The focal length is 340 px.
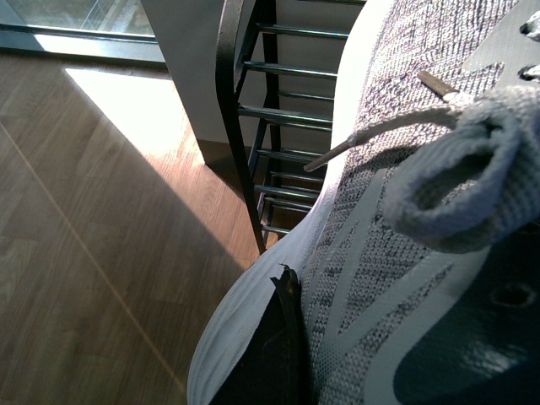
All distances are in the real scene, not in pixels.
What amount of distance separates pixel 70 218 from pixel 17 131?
1.114 ft

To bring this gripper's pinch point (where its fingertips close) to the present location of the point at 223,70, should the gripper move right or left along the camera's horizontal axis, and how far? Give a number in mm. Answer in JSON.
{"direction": "left", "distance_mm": 46}

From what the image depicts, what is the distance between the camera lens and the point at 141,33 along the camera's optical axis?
3.194ft

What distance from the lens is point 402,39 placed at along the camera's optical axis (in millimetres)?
104

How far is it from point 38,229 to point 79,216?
0.100m

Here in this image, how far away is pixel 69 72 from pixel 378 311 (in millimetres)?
1190

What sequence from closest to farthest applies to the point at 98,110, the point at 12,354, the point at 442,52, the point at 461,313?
the point at 461,313
the point at 442,52
the point at 12,354
the point at 98,110

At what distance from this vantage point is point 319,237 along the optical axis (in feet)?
0.317

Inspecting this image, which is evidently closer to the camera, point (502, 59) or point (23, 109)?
point (502, 59)

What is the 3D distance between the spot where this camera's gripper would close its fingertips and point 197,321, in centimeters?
64.2

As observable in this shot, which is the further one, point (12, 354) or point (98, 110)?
point (98, 110)

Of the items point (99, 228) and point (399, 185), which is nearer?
point (399, 185)

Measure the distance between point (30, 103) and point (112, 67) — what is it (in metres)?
0.251

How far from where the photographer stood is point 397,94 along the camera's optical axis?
0.299ft

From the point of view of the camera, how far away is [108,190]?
82.9 centimetres

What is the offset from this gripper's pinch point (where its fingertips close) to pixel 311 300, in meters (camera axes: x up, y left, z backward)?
(0.000, -0.001, 0.024)

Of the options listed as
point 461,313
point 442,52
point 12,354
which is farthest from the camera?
point 12,354

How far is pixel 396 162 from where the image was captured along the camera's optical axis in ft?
0.263

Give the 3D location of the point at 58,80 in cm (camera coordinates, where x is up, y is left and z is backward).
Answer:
(37.3, 62.4, -98.4)

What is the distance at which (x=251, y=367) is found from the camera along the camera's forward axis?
0.205 ft

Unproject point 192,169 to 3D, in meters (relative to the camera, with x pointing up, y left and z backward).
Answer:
(0.094, 0.192, -0.840)

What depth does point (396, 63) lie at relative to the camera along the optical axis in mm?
99

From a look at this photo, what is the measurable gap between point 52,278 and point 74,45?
69.7 cm

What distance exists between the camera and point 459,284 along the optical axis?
0.210ft

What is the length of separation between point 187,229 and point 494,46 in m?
0.744

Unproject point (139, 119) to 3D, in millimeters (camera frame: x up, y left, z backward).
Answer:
(238, 354, -911)

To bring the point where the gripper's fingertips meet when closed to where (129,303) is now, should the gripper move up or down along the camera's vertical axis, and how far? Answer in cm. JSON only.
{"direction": "down", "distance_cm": 18.3}
